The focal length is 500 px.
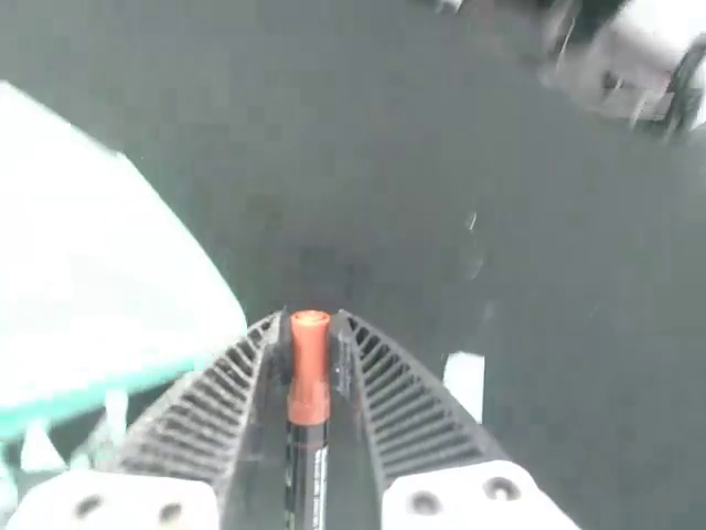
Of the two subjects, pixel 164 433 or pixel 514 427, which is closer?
pixel 164 433

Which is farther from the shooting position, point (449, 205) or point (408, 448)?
point (449, 205)

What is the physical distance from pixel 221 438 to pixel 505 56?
0.376m

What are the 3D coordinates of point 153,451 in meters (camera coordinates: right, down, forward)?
(-0.033, 0.033, 0.085)

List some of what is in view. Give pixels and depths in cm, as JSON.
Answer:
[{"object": "orange cap", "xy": [307, 370], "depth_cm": 13.5}, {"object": "pouch", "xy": [100, 277], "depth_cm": 26.5}]

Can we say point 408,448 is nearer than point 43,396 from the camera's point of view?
Yes

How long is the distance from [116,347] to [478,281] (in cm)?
20.8

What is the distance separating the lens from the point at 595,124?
376mm

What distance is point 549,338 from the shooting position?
306 millimetres

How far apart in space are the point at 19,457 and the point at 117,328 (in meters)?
0.070

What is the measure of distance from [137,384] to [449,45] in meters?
0.312

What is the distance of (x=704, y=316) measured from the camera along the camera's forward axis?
1.090 feet

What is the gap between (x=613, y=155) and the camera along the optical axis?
368 mm

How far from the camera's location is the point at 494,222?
12.94 inches

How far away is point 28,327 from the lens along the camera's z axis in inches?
9.85

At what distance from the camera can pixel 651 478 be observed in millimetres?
285

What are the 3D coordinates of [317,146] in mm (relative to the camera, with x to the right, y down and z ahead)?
(-19, -72, 322)

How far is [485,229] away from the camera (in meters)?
0.326
